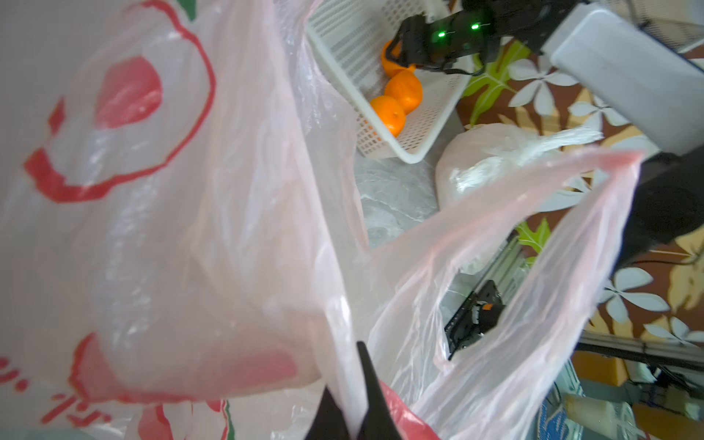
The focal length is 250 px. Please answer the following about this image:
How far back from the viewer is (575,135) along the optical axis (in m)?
0.487

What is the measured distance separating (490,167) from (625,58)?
200 millimetres

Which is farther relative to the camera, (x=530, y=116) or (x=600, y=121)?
(x=530, y=116)

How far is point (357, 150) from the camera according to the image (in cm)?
44.3

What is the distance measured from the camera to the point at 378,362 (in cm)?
19.4

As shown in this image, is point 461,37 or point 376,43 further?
point 376,43

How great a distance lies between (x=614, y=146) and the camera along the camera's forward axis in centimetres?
50.6

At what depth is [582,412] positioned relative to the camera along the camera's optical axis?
67.1 cm

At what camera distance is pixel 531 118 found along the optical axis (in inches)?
23.42

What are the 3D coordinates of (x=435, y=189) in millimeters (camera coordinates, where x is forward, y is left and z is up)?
(551, -190, 60)

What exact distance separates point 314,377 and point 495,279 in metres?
0.662

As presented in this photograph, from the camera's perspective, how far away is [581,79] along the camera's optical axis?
0.931 ft

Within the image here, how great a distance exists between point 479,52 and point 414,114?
15.8 centimetres

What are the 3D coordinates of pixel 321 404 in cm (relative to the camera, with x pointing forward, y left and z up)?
(6.5, 0.8, -4.7)

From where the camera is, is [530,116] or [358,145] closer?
[358,145]

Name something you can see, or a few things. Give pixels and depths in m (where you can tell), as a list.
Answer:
- pink plastic bag (191, 228)
- white plastic bag (475, 171): 0.408 m

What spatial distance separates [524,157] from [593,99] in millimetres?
222

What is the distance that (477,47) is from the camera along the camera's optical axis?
347 mm
